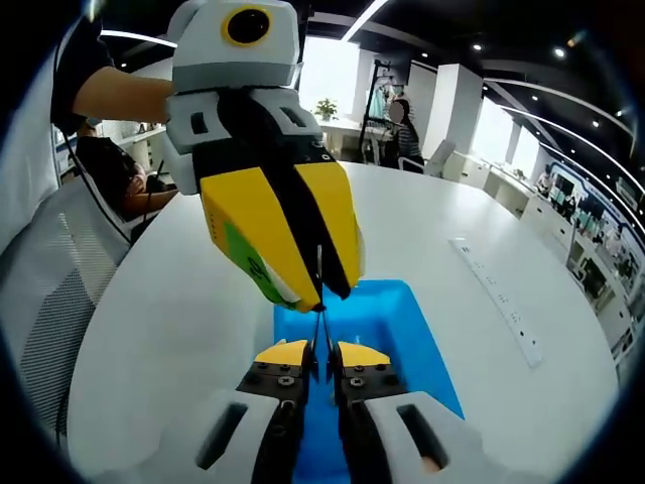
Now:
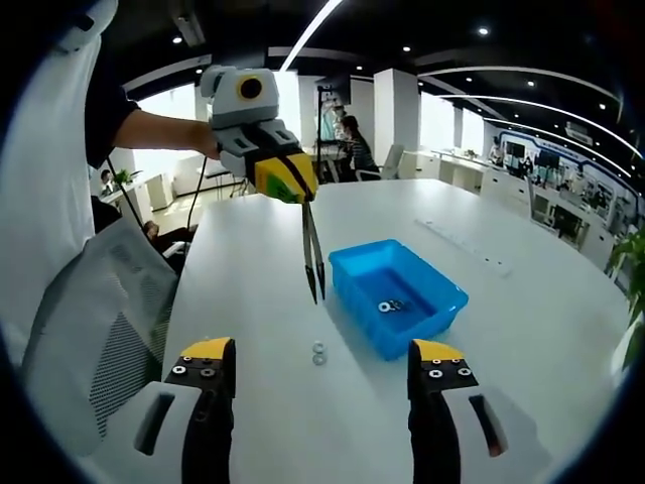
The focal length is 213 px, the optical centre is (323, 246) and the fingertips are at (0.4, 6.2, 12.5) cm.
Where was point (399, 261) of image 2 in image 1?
[398, 315]
